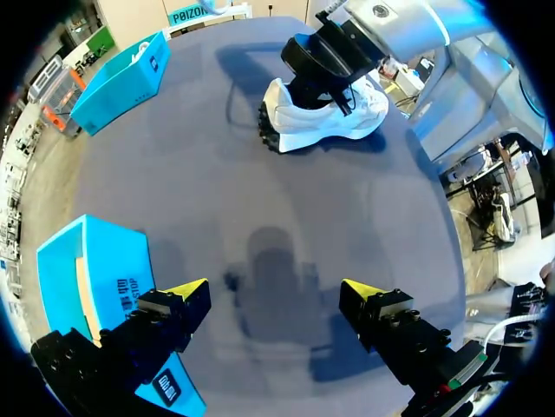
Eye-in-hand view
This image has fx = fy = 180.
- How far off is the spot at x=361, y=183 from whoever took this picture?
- 29.9 centimeters
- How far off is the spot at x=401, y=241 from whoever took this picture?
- 27.3 centimeters
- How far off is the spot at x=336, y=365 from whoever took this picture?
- 21.7 centimeters
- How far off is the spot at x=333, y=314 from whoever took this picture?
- 24.3 centimeters
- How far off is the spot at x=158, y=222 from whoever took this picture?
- 27.4 centimeters
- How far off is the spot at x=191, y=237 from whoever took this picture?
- 26.9 centimeters
